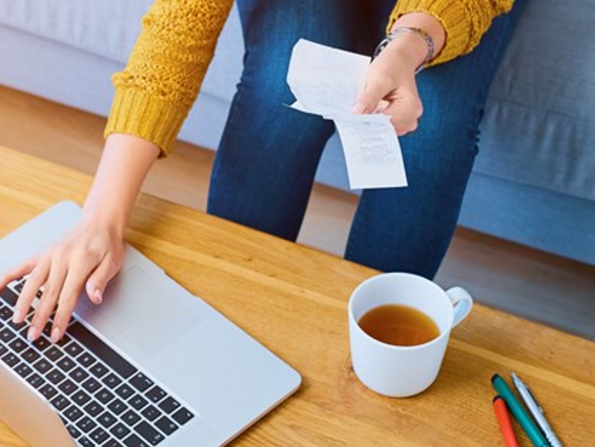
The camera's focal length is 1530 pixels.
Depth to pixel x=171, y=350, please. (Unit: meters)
1.47 metres.

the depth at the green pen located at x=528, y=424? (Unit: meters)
1.40 metres.

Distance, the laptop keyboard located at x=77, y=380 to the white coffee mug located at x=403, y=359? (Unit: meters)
0.31 metres.

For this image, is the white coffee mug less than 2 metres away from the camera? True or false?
True.

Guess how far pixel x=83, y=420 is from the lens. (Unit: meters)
1.41 metres.

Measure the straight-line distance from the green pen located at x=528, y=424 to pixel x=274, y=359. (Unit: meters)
0.25 metres.

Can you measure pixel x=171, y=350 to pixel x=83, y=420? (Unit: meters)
0.12 metres.

